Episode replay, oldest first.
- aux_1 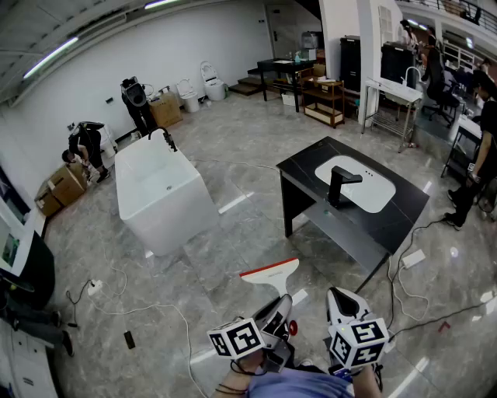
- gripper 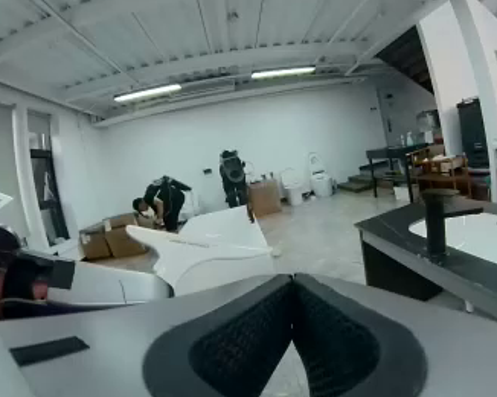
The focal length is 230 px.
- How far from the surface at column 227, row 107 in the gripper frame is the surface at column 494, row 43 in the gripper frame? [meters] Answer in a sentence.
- It comes to 5.22 m.
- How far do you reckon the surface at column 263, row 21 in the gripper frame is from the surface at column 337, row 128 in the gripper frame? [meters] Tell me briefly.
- ~3.18 m
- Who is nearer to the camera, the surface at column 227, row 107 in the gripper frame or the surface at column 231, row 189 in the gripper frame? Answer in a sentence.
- That would be the surface at column 231, row 189 in the gripper frame.
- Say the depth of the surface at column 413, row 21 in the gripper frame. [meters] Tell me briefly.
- 2.16 m, roughly.
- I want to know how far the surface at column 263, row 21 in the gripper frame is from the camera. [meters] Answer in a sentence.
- It's 2.56 m away.
